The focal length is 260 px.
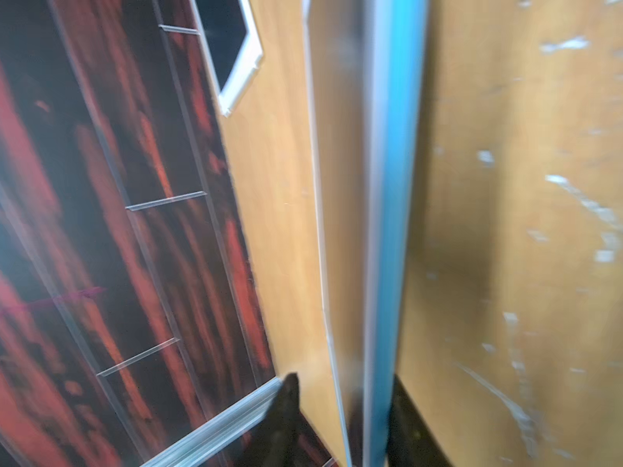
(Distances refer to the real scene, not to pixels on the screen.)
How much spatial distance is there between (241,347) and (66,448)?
0.283 meters

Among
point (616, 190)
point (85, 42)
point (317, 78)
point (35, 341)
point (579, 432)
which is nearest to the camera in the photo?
point (616, 190)

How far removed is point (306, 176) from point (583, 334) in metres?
0.205

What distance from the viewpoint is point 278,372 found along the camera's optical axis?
55.7 centimetres

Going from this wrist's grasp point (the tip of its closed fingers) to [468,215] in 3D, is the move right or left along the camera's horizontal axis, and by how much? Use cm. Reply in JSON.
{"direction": "right", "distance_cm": 7.0}

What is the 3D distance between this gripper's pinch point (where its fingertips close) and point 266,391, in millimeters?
580

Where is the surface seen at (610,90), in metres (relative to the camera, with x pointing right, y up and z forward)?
(0.095, 0.043, 0.075)

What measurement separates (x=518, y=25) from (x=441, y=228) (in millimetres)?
85

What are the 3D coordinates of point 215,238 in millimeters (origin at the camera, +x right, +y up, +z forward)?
(-170, -10, 496)

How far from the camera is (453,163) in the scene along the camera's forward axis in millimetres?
124

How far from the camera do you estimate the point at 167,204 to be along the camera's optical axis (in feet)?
1.478

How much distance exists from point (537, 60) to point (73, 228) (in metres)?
0.516

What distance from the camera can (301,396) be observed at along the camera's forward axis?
0.465 metres

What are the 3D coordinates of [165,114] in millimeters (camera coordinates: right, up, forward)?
(-219, 170, 425)

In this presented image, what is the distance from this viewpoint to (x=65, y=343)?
42.1 centimetres

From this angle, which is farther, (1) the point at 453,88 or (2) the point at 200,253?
(2) the point at 200,253

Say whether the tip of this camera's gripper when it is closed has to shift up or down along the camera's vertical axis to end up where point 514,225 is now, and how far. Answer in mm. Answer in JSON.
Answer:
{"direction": "up", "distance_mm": 55}

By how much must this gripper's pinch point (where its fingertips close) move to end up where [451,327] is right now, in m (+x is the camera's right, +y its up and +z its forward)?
(0.077, -0.003, 0.058)

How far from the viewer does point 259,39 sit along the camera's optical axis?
246 millimetres

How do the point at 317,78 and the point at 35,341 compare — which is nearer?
the point at 317,78

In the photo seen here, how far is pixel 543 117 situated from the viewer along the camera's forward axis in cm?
9.1

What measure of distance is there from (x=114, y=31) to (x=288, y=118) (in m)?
0.321

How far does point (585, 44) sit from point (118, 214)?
50.8cm

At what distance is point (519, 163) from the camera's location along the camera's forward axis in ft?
0.331

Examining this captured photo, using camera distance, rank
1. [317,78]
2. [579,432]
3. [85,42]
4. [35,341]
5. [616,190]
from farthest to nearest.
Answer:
[35,341] > [85,42] > [317,78] > [579,432] > [616,190]

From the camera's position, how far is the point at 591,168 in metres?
0.083
